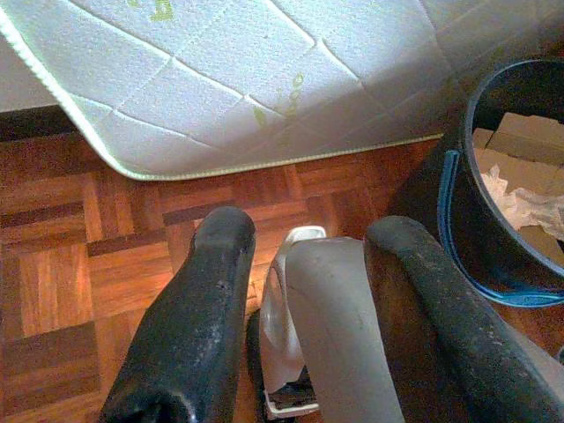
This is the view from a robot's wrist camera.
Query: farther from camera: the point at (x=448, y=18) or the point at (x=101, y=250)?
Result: The point at (x=101, y=250).
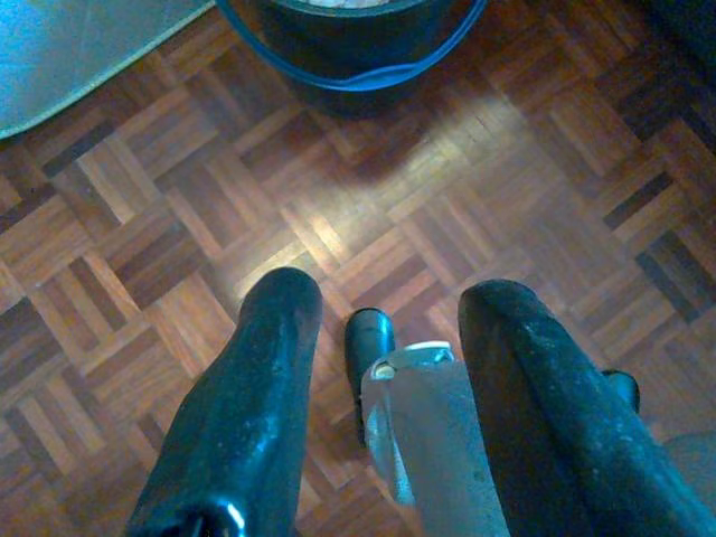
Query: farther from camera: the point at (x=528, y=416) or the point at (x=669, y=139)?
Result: The point at (x=669, y=139).
